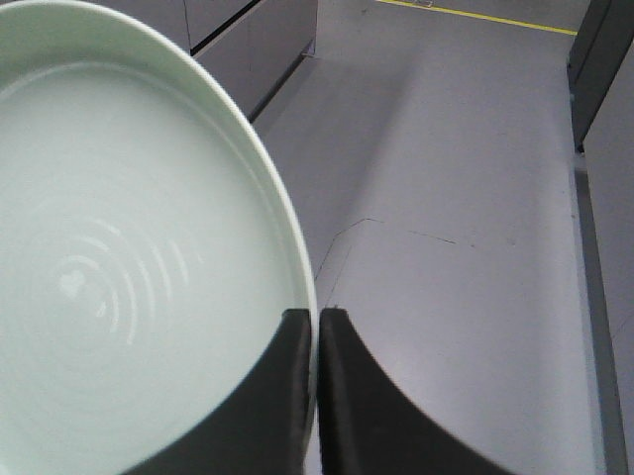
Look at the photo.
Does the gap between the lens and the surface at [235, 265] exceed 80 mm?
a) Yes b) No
a
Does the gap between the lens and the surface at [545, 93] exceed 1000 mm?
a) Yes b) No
a
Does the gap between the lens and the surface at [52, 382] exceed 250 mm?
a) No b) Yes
a
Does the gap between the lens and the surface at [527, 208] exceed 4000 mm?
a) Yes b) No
b
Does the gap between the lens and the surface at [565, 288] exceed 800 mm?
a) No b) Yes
b
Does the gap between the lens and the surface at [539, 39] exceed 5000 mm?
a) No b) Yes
a
